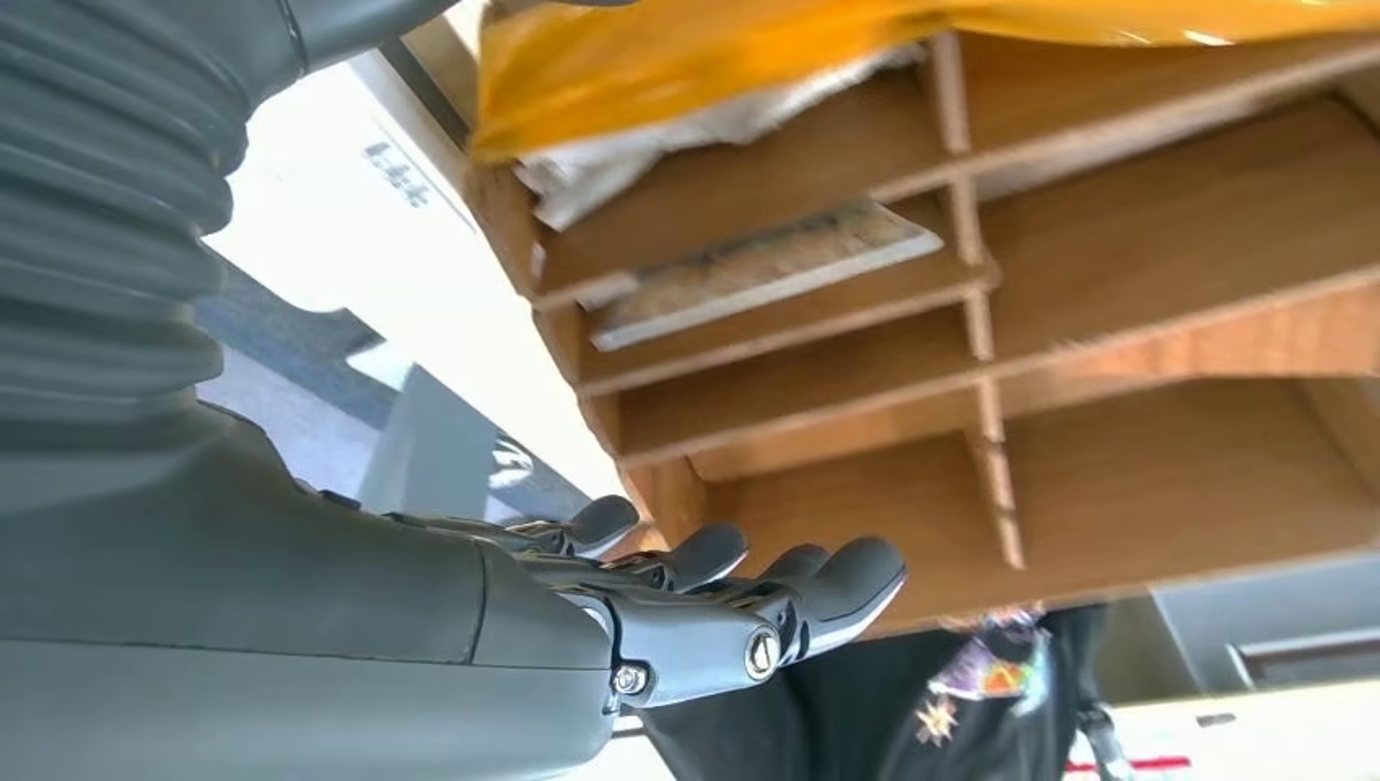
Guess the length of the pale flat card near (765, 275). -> 8 cm
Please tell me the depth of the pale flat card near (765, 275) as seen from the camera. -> 16 cm
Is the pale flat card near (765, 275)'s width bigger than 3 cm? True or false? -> False
